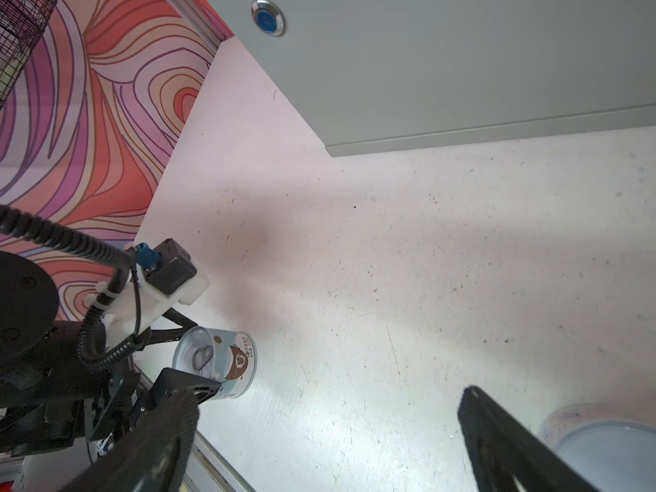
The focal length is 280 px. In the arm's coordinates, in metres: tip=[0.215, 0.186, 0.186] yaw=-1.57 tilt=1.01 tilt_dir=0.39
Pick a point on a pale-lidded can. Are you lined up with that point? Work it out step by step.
Pale-lidded can: at (632, 455)
Spot straight below the gripper: (432, 388)
Gap right in the image ≈ 0.098 m
Gap up in the image ≈ -0.025 m
Image right, in the arm's axes = (cos(yaw), sin(yaw)) = (cos(-1.57), sin(-1.57)) = (0.001, -1.000)
Image up, in the arm's axes = (-sin(yaw), cos(yaw)) = (1.000, 0.001)
Move = gap right × image right + gap up × image up = 0.098 × (0.001, -1.000) + (-0.025) × (1.000, 0.001) = (-0.025, -0.098) m
New position = tip + move = (0.215, 0.186) + (-0.025, -0.098) = (0.190, 0.088) m
Distance to move = √((-0.025)² + (-0.098)²) = 0.101 m
Lined up (within 0.02 m)? 0.101 ≥ 0.02, so no
